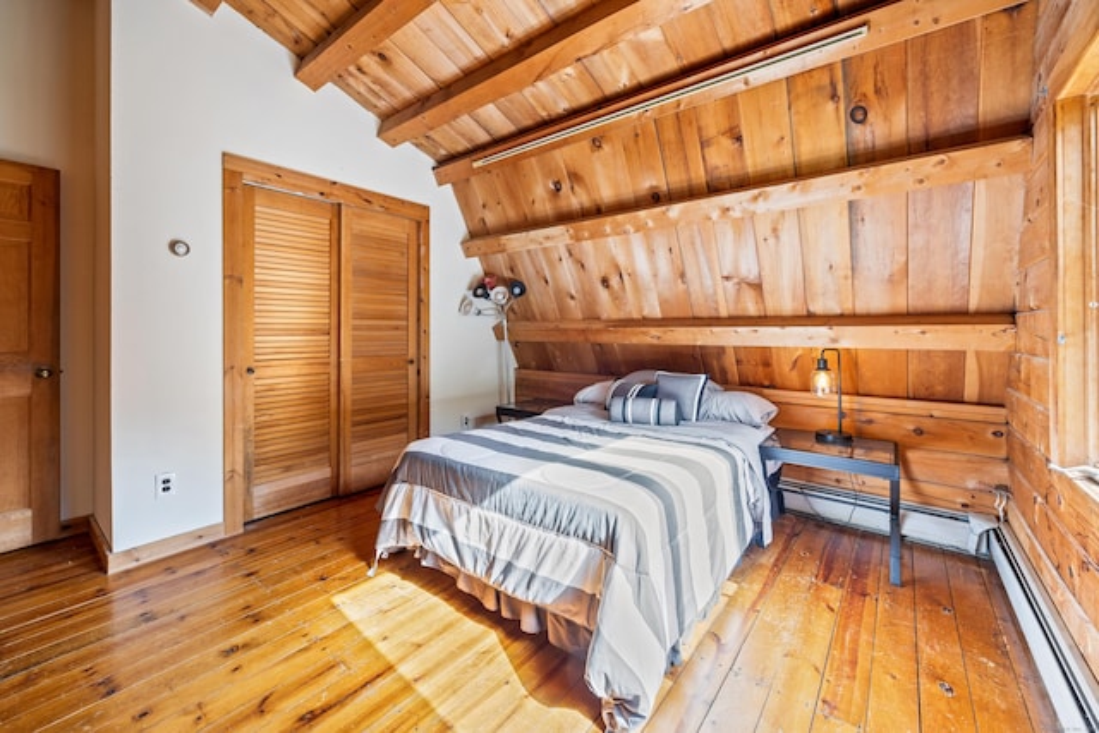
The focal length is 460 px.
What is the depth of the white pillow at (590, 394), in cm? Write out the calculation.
Edge pixels: (573, 396), (609, 396)
Physical span ≈ 27.6 cm
Span in pixels = 609 - 573 = 36 px
Distance = focal length × physical span / span in pixels = 460 × 27.6 / 36 = 352.7 cm
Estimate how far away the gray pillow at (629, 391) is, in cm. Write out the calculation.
Edge pixels: (605, 398), (655, 384)
Physical span ≈ 35.0 cm
Span in pixels = √((655 - 605)² + (398 - 384)²) = 52 px
Distance = focal length × physical span / span in pixels = 460 × 35.0 / 52 = 309.6 cm
